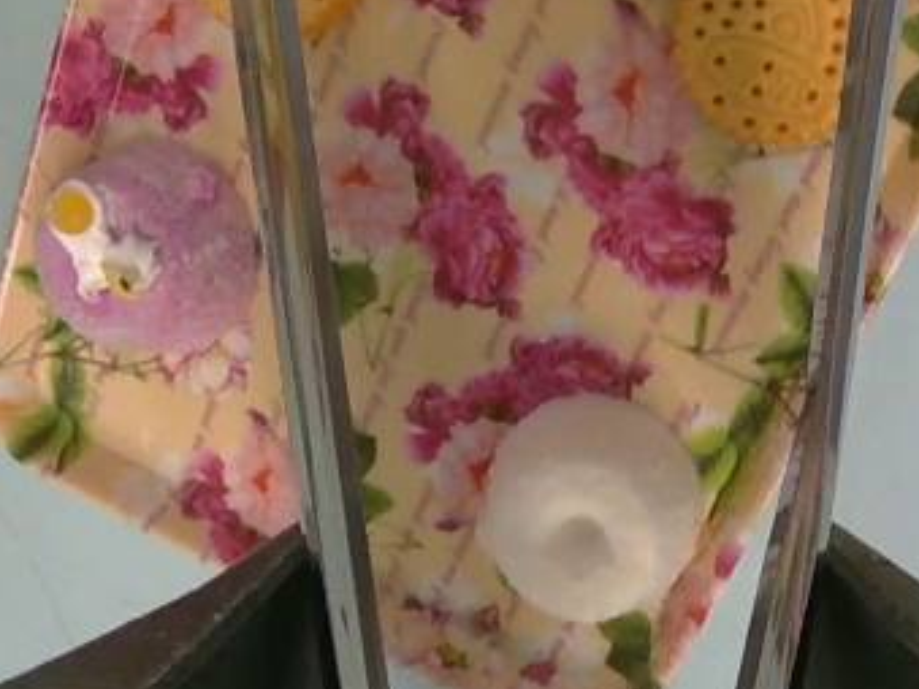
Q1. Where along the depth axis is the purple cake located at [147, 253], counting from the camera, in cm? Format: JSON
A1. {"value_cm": 25.3}

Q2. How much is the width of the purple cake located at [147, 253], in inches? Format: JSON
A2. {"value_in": 2.2}

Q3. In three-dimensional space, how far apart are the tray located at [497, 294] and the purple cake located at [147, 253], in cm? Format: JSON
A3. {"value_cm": 8.5}

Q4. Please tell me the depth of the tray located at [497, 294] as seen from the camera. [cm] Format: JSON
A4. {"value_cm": 27.2}

